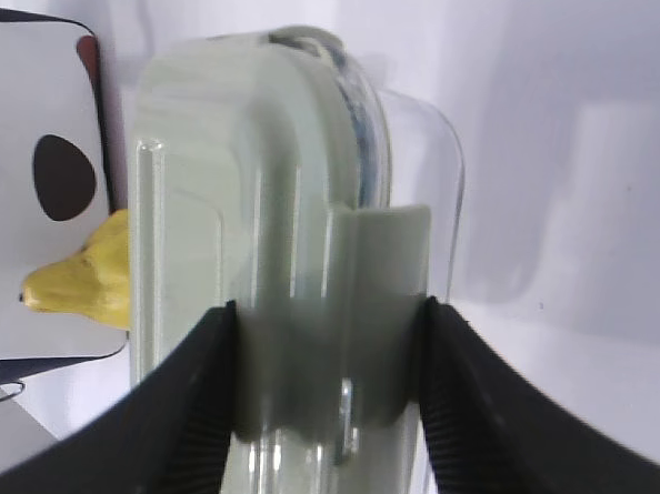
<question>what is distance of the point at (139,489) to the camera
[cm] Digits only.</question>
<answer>6.0</answer>
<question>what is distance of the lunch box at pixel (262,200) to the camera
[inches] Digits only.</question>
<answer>4.3</answer>
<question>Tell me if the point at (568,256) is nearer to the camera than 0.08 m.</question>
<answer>Nope.</answer>
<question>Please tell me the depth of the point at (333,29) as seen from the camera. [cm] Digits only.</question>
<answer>25.3</answer>
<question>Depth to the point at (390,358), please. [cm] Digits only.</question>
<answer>10.9</answer>
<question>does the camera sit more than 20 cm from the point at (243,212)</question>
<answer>Nope.</answer>
